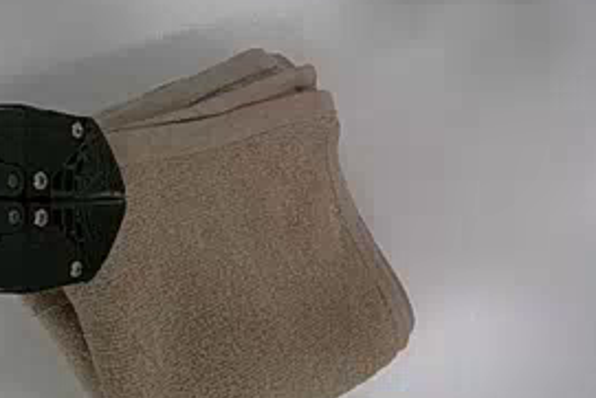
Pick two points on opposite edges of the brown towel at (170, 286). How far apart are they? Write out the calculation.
Actual size ≈ 16.5 cm
Edge pixels: (56, 336), (352, 207)
Size in the image = √((352 − 56)² + (336 − 207)²) = 323 px
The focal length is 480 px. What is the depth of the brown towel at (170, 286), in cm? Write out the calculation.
Distance from the camera = focal length × actual size / size in the image = 480 × 16.5 / 323 = 24.5 cm
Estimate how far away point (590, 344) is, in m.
0.42
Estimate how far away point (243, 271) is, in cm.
24.5
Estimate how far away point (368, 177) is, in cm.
32.3
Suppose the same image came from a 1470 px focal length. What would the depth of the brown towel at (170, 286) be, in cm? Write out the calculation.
Distance from the camera = focal length × actual size / size in the image = 1470 × 16.5 / 323 = 75.1 cm
